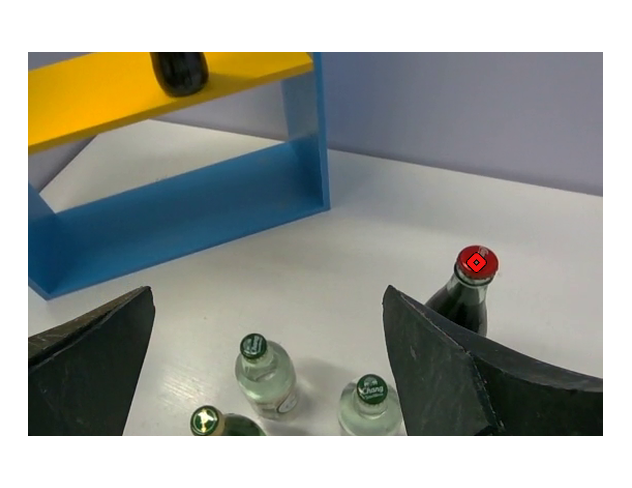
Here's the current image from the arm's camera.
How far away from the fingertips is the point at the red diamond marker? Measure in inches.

7.9 in

